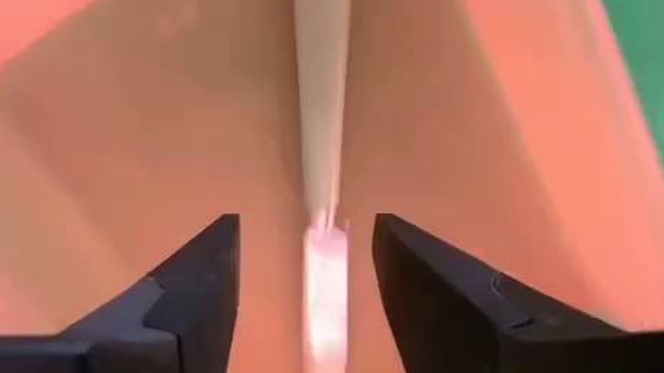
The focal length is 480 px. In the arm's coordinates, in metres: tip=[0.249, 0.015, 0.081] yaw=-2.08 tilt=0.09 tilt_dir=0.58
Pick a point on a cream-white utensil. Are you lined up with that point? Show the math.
Cream-white utensil: at (318, 73)
Where the gripper would land: (318, 144)
Gap right in the picture ≈ -0.001 m
Gap up in the picture ≈ 0.028 m
Picture right, in the arm's axes = (cos(yaw), sin(yaw)) = (cos(-2.08), sin(-2.08)) = (-0.487, -0.873)
Picture up, in the arm's axes = (-sin(yaw), cos(yaw)) = (0.873, -0.487)
Move = gap right * picture right + gap up * picture up = -0.001 * (-0.487, -0.873) + 0.028 * (0.873, -0.487) = (0.025, -0.013) m
Target = tip + move = (0.249, 0.015) + (0.025, -0.013) = (0.274, 0.002) m
Length of the move = sqrt(0.025^2 + (-0.013)^2) = 0.028 m
Lined up (within 0.02 m)? 0.028 >= 0.02, so no
